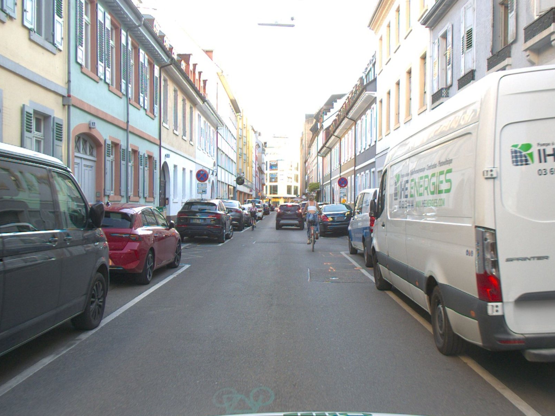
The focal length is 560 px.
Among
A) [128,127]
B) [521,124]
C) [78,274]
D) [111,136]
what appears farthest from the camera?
[128,127]

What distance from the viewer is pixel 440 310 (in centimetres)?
591

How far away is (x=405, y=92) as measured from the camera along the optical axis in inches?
1027

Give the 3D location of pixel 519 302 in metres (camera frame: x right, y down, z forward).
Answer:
(1.89, 0.70, 4.31)

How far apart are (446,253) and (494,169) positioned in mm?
1373

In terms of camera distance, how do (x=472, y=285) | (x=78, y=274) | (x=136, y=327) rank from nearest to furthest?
(x=472, y=285) → (x=78, y=274) → (x=136, y=327)

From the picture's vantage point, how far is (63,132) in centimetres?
1505

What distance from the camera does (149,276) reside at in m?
10.6

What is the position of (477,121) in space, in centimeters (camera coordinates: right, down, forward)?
(171, -71, 472)

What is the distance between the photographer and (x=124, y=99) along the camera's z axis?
20816 mm

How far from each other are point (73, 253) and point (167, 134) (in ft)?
75.5

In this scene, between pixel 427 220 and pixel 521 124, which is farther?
pixel 427 220

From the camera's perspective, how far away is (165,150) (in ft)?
92.0

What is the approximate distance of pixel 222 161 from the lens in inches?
2149

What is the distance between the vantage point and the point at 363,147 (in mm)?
40331

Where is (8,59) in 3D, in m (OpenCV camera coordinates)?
(-5.74, -3.04, 12.18)

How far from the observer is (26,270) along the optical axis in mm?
4823

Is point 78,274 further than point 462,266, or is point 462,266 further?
point 78,274

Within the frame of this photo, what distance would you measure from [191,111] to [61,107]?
72.1ft

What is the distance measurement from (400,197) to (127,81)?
15.8 meters

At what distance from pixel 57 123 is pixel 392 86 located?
63.0 ft

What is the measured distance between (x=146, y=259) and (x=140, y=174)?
1338 centimetres

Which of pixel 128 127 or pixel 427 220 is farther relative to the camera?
pixel 128 127
